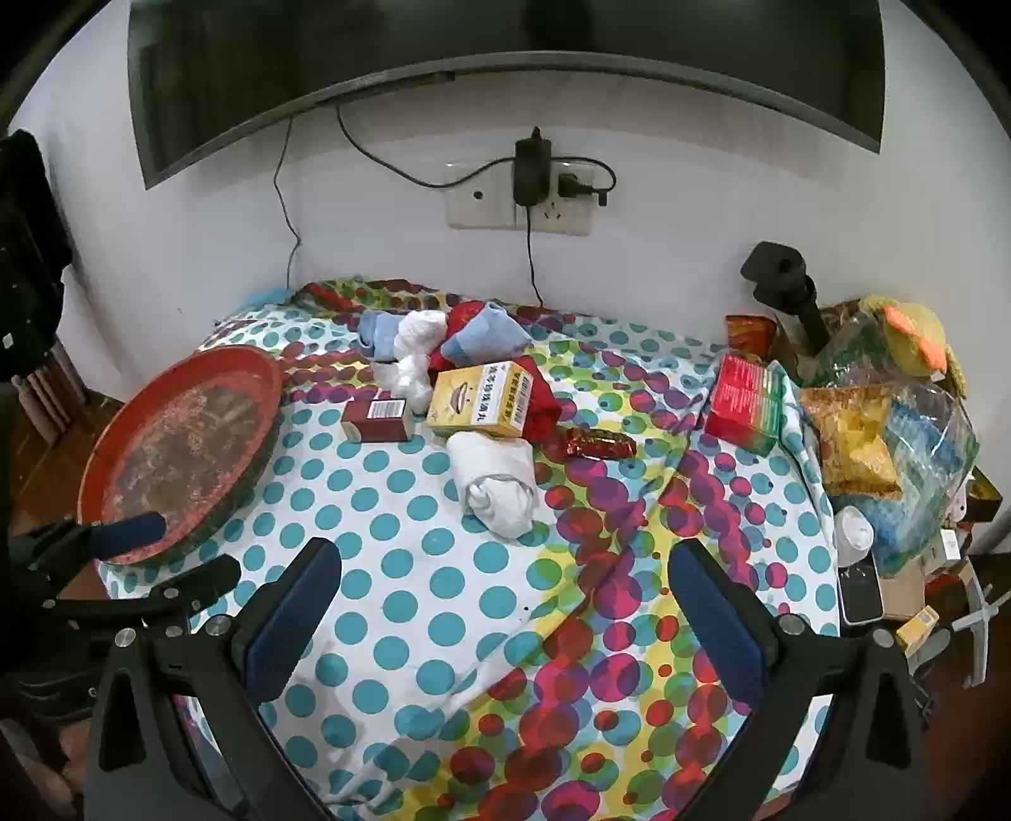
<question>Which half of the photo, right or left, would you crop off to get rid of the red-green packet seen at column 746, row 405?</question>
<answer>right</answer>
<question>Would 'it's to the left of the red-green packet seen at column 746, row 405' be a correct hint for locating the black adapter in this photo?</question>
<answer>yes</answer>
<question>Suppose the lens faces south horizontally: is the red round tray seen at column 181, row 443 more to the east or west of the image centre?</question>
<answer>east</answer>
